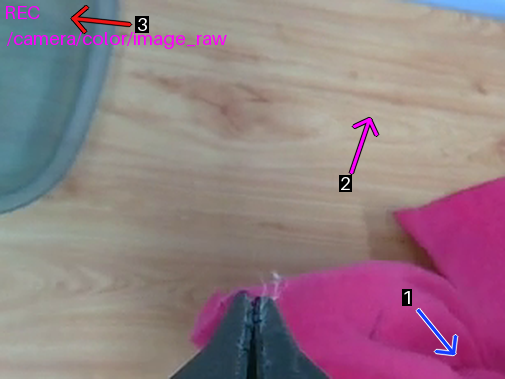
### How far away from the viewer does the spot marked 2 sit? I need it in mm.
Close to 647 mm.

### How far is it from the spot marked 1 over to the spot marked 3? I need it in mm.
About 447 mm.

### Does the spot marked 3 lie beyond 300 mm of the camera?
Yes.

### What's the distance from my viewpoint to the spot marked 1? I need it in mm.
544 mm or so.

